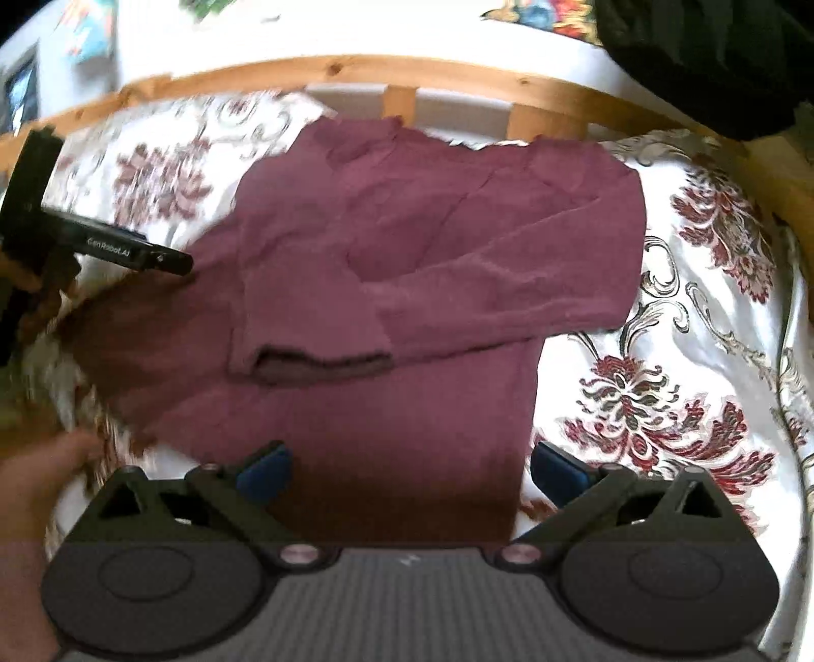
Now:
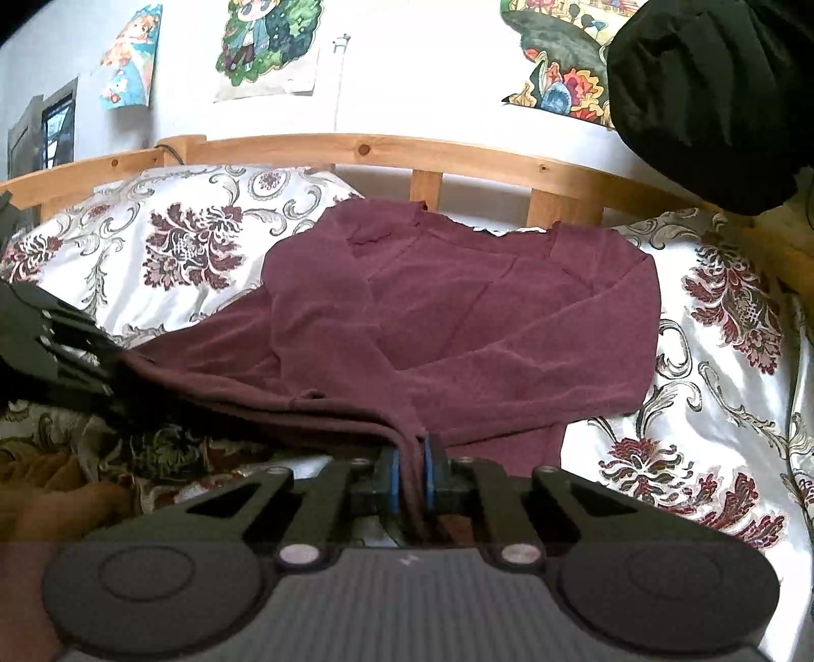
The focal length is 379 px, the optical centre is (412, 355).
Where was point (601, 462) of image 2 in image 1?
[581, 380]
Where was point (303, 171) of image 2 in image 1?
[273, 94]
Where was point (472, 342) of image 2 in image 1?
[447, 254]
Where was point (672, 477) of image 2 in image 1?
[657, 400]
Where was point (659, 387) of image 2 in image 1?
[644, 305]
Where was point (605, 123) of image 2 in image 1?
[591, 41]
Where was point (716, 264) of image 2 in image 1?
[706, 185]
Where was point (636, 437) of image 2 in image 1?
[620, 355]
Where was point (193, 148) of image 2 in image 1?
[159, 88]
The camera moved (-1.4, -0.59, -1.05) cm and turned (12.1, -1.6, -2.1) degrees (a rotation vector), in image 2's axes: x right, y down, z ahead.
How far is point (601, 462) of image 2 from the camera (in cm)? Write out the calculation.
Same point in image 1: (581, 380)
Lens distortion: too large to triangulate
Depth by eye ~ 24.5 cm
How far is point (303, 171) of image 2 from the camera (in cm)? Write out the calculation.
Same point in image 1: (273, 94)
Lens distortion: too large to triangulate
Depth by eye ~ 58.3 cm
